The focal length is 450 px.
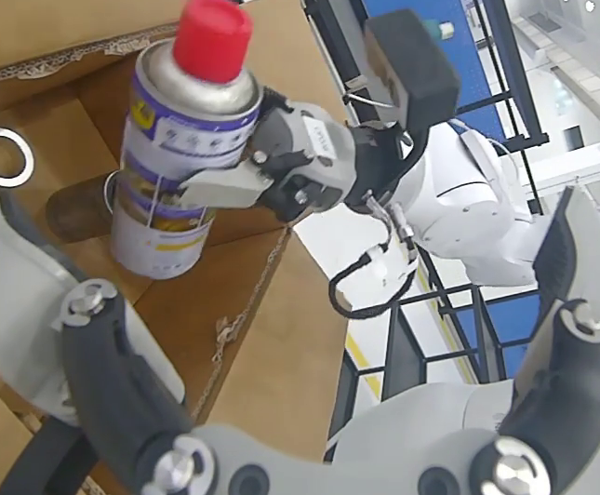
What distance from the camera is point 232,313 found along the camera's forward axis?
0.384m

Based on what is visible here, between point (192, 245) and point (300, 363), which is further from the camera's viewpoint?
point (300, 363)

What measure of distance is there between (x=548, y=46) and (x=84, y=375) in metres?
6.730

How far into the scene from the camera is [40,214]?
15.72 inches

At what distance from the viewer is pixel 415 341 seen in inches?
76.70

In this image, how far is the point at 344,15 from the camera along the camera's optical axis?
0.968m

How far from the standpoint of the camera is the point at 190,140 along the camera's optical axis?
21.6 centimetres

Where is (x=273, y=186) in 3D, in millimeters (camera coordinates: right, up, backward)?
(-15, 35, -260)

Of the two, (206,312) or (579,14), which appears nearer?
(206,312)

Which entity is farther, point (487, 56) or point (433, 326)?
point (433, 326)

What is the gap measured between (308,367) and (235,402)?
113 millimetres

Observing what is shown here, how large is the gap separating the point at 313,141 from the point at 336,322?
0.923ft

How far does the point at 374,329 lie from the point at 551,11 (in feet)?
18.501

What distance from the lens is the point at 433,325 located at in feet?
12.299

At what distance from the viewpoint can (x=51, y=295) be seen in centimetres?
8.6

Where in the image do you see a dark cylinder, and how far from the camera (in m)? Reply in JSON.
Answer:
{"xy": [75, 212], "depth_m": 0.390}

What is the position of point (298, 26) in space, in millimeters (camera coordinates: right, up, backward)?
(-4, 231, -441)

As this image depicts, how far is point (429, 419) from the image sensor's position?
0.520 meters
